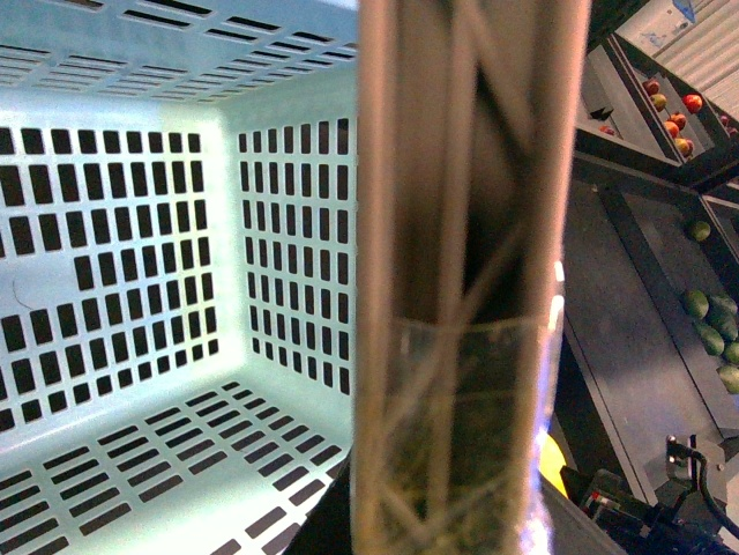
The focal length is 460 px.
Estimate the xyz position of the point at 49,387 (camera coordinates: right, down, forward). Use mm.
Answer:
(-199, 65, 284)

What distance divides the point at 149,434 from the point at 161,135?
7.71 inches

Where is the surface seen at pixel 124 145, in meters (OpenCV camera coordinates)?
(-0.152, -0.086, 0.284)

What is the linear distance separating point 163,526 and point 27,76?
22.9 cm

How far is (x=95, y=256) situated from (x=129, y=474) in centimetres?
13.4

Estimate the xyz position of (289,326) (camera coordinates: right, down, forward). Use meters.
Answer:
(-0.058, 0.031, 0.336)

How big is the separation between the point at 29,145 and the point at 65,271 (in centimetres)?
7.3

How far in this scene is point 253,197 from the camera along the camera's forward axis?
327 mm

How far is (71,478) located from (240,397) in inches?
4.50

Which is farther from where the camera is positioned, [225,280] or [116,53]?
[225,280]

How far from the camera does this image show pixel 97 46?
0.17 meters

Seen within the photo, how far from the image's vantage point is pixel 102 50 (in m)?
0.18

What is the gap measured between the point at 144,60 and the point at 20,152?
107 mm

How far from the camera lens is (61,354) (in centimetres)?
28.5

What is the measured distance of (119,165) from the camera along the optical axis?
11.23 inches

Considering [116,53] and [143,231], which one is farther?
[143,231]

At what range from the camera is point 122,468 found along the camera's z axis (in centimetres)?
27.3

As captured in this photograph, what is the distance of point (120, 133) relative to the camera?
281 mm

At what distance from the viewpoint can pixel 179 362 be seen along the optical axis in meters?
0.35

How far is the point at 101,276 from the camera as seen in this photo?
0.29m

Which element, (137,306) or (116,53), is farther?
(137,306)
